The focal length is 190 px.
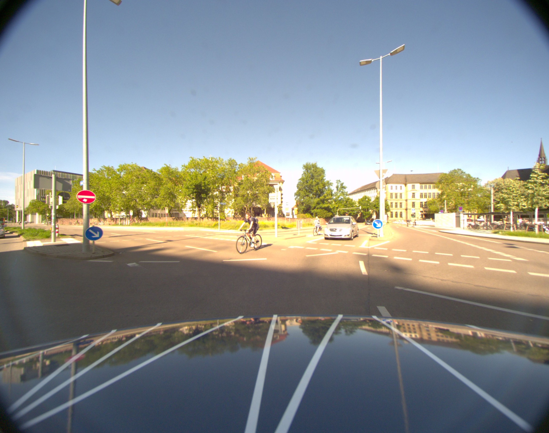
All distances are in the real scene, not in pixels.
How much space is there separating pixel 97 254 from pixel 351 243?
12465 millimetres

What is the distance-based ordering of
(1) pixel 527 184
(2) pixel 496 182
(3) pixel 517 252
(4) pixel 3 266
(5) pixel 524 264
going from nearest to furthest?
(5) pixel 524 264 < (4) pixel 3 266 < (3) pixel 517 252 < (1) pixel 527 184 < (2) pixel 496 182

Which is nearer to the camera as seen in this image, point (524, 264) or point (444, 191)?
point (524, 264)

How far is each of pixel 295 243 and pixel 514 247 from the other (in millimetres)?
11223

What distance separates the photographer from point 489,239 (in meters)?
13.9

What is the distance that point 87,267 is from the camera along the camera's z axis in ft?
22.0

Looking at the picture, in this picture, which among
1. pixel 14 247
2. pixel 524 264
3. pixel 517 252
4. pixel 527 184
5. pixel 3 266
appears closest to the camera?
pixel 524 264

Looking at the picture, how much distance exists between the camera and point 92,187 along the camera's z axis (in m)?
57.9

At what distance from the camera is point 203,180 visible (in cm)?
3469

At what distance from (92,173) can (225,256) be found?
77.3m

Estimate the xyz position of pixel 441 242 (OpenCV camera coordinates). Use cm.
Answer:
(995, 144, 1157)

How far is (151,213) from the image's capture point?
236 feet

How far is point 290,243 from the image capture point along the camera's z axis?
452 inches

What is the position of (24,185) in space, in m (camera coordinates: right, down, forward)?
(-34.26, -4.57, 26.36)

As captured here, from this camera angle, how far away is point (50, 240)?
48.7 feet

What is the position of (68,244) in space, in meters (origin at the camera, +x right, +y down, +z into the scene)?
(-13.61, 1.69, 12.66)

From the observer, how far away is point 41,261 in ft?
25.6

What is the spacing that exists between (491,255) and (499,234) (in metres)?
16.3

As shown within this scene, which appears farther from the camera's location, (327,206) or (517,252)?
(327,206)

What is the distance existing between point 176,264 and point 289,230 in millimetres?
21972

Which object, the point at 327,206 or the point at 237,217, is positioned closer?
the point at 237,217

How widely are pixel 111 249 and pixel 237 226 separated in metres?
16.9

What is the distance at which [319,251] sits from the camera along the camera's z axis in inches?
341
